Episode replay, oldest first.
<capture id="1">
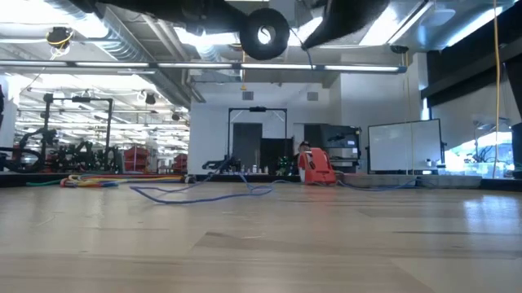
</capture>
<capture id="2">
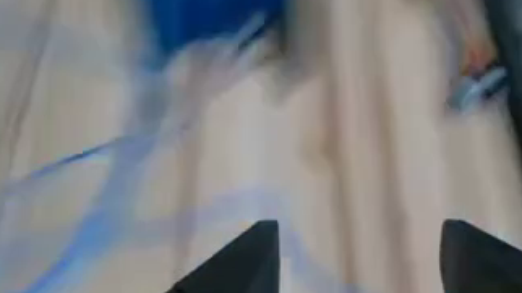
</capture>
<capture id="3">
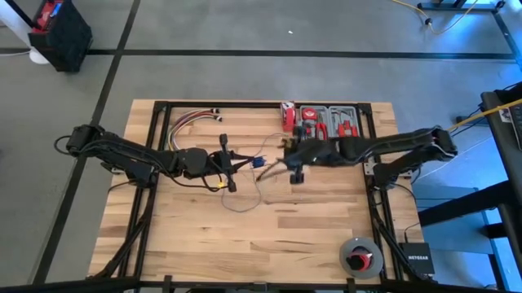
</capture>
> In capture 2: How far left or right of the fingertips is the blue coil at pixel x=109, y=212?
left by 5.3 inches
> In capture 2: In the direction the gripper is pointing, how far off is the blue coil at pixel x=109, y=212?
7.2 inches
